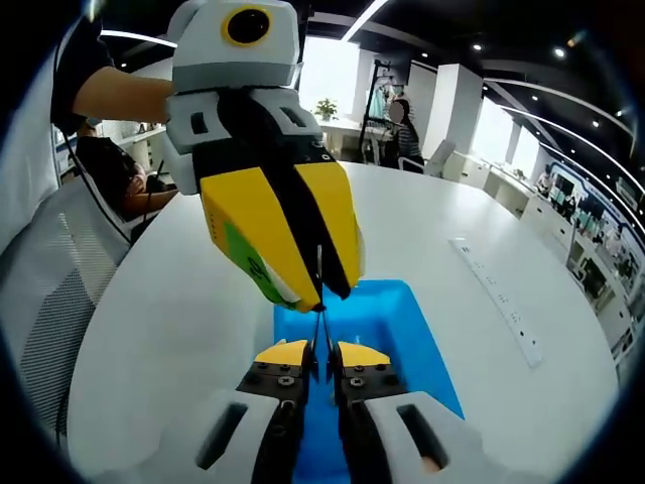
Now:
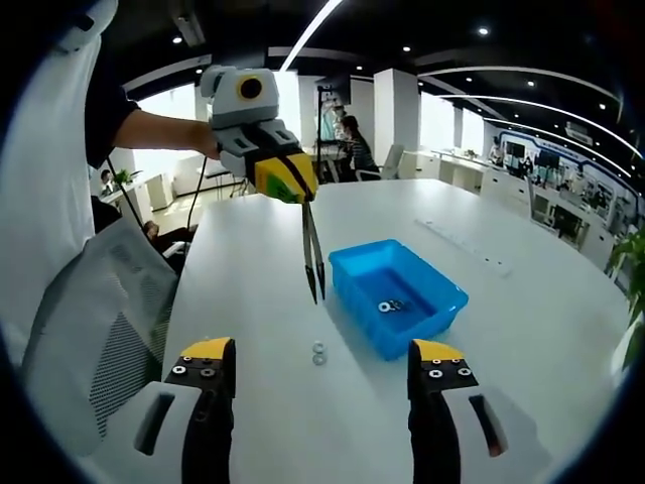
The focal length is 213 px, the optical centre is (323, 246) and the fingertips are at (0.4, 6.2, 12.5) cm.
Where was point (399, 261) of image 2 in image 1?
[398, 315]
